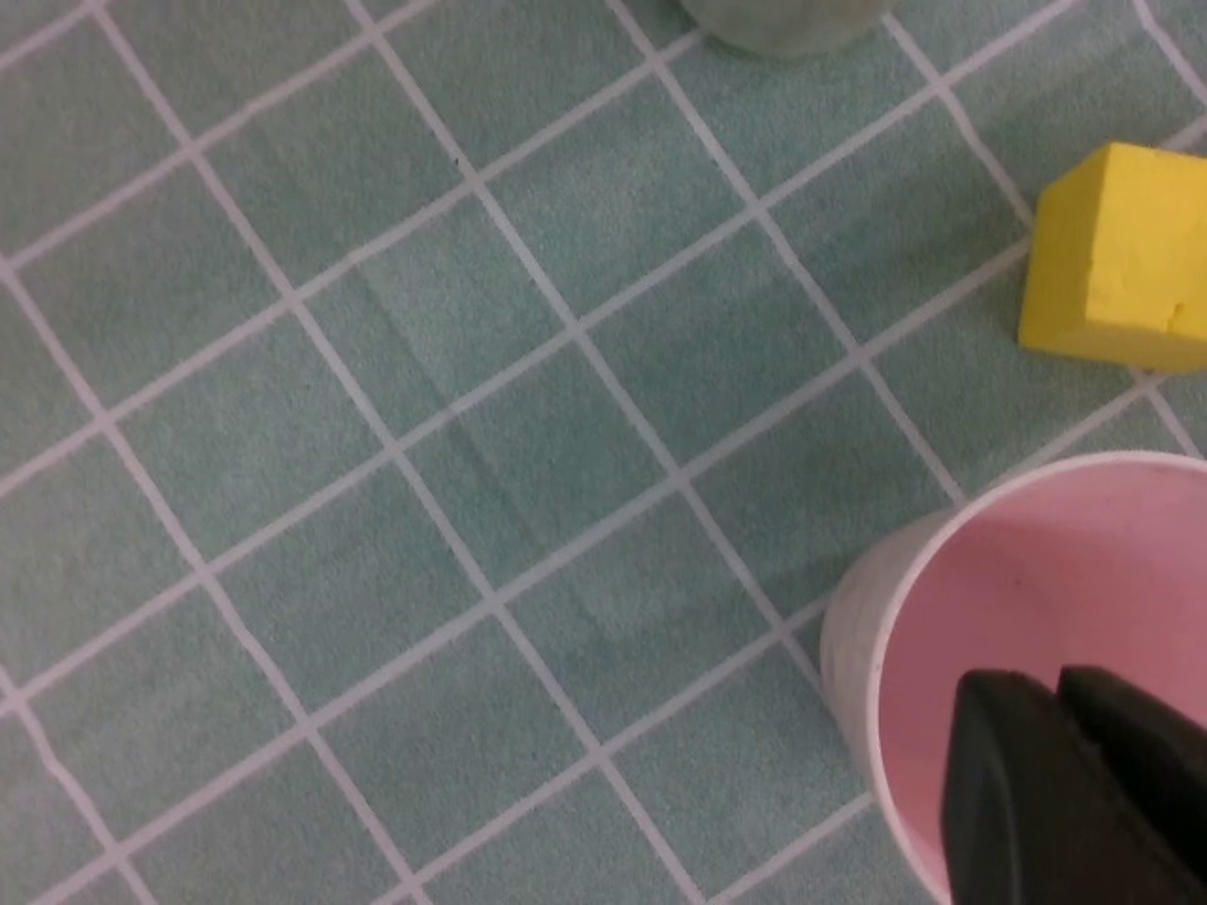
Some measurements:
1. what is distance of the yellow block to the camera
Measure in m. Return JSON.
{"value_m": 0.227}
